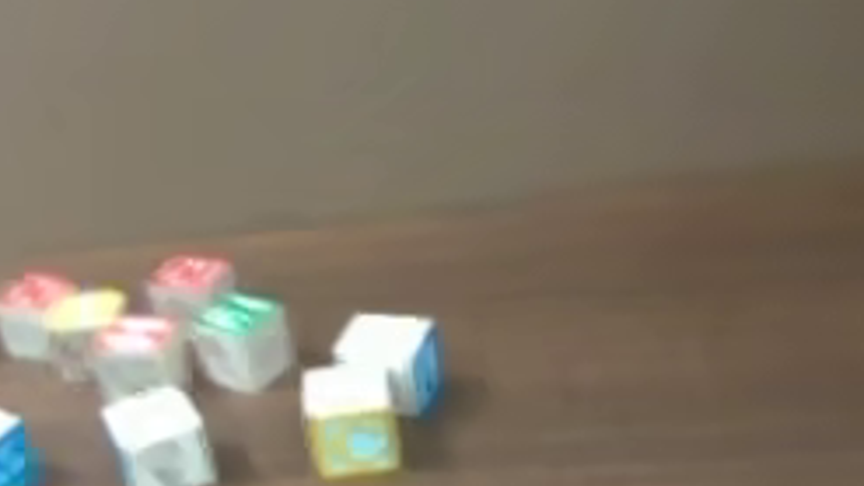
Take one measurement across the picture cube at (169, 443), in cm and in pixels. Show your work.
Actual size ~ 3.2 cm
Edge pixels: (121, 460), (203, 432)
Size in the image = sqrt((203 - 121)**2 + (460 - 432)**2) = 87 px
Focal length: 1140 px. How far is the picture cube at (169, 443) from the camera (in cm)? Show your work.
Distance = focal length * actual size / size in the image = 1140 * 3.2 / 87 = 41.9 cm
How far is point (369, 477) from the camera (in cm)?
42.6
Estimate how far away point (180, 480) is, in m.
0.434
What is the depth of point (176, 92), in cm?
62.0
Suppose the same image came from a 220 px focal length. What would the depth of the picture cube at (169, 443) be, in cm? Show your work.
Distance = focal length * actual size / size in the image = 220 * 3.2 / 87 = 8.1 cm
